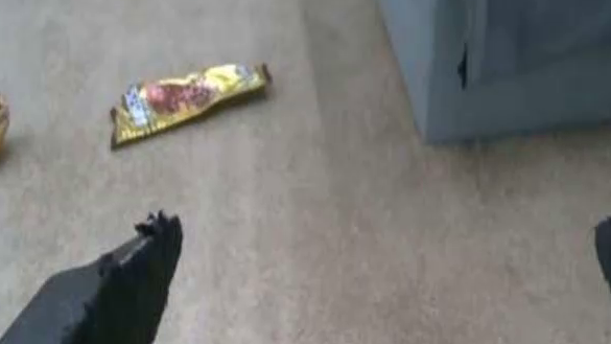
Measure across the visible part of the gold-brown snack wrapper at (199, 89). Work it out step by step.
True size ≈ 19.8 cm
Opposite edges: (112, 121), (266, 65)
Apparent size = √((266 − 112)² + (121 − 65)²) = 164 px
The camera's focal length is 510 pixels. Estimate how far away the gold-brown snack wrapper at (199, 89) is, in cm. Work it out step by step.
Depth = focal length × true size ÷ apparent size = 510 × 19.8 ÷ 164 = 61.6 cm
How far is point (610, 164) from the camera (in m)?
0.579
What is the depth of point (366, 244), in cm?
52.5
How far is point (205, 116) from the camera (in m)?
0.645
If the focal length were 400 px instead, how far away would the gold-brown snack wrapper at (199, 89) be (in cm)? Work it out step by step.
Depth = focal length × true size ÷ apparent size = 400 × 19.8 ÷ 164 = 48.3 cm
